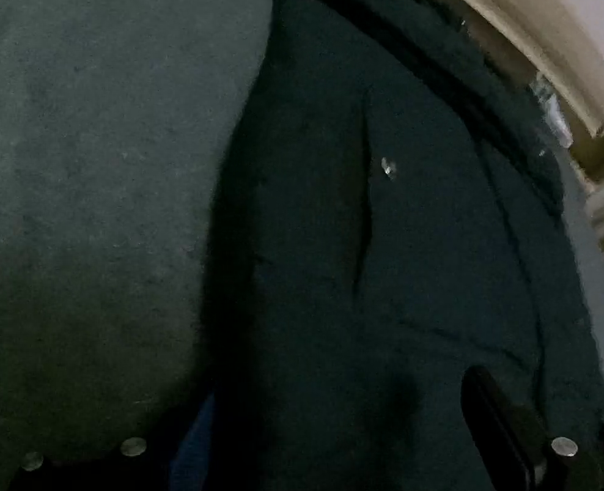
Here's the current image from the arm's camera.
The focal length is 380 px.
> So which is further, the spot at pixel (537,77) or the spot at pixel (543,96)? Tell me briefly.
the spot at pixel (543,96)
> Distance between the spot at pixel (582,92) and the spot at pixel (537,77) please
Report lengths in centimetres. Tell me briefly.
~12.9 cm
> is the spot at pixel (132,8) more distant from the lens than the spot at pixel (586,22)
no
> Which is closer: the spot at pixel (582,92), the spot at pixel (162,126)? Tell me briefly.
The spot at pixel (162,126) is nearer.
> Please tell me the depth of the spot at pixel (195,129) as seen from the camera. Report lengths in centimetres. Tell me briefly.
Roughly 16.4 cm from the viewpoint.
